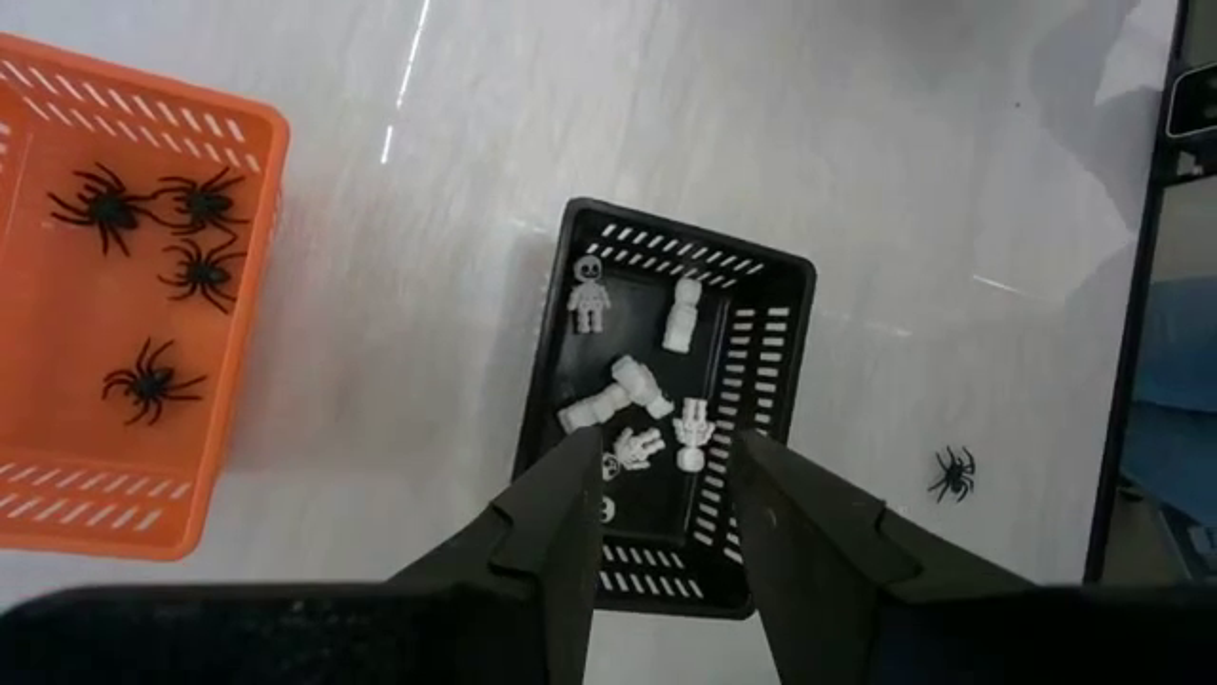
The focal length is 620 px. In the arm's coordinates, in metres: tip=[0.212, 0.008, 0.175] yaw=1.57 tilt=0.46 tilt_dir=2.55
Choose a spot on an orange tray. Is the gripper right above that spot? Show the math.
Orange tray: at (78, 489)
Spot straight below the gripper: (535, 402)
Gap right in the image ~ -0.166 m
Gap up in the image ~ -0.026 m
Image right, in the arm's axes = (cos(yaw), sin(yaw)) = (cos(1.57), sin(1.57)) = (0.001, 1.000)
Image up, in the arm's axes = (-sin(yaw), cos(yaw)) = (-1.000, 0.001)
Move = gap right * image right + gap up * image up = -0.166 * (0.001, 1.000) + (-0.026) * (-1.000, 0.001) = (0.026, -0.166) m
New position = tip + move = (0.212, 0.008) + (0.026, -0.166) = (0.238, -0.158) m
Length of the move = sqrt(0.026**2 + (-0.166)**2) = 0.168 m
Lined up (within 0.02 m)? 0.168 >= 0.02, so no
